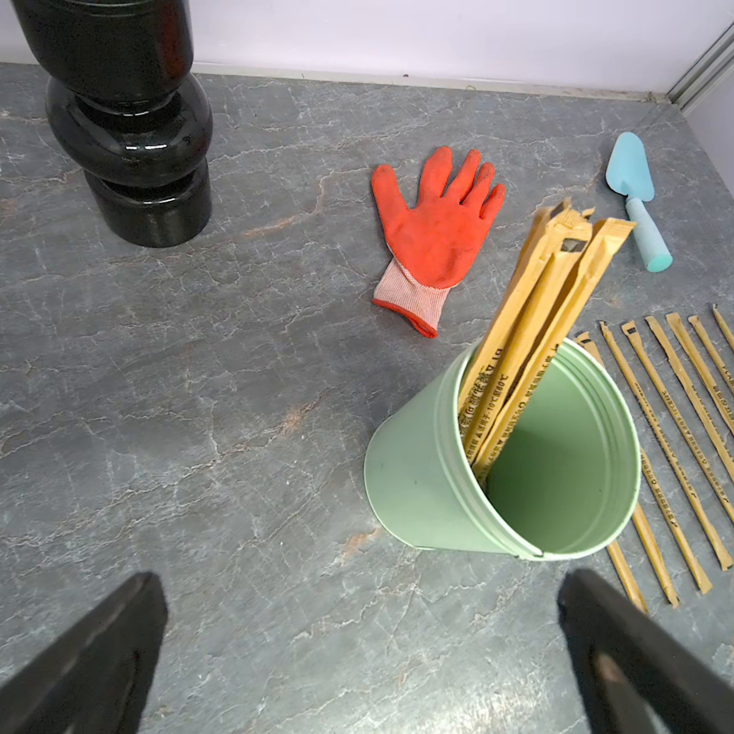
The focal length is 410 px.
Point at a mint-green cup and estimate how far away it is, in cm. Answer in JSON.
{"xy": [555, 508], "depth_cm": 24.0}
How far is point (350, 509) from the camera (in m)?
0.32
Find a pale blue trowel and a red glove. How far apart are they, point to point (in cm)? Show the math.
Pale blue trowel: pixel (628, 174), depth ≈ 52.8 cm
Red glove: pixel (437, 233), depth ≈ 41.7 cm
Difference across the image ≈ 28.6 cm
Depth difference = 52.8 − 41.7 = 11.1 cm
Straight-line distance = √(difference across the image² + depth difference²) = √(28.6² + 11.1²) = 30.7 cm
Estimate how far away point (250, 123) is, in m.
0.43
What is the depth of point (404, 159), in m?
0.46
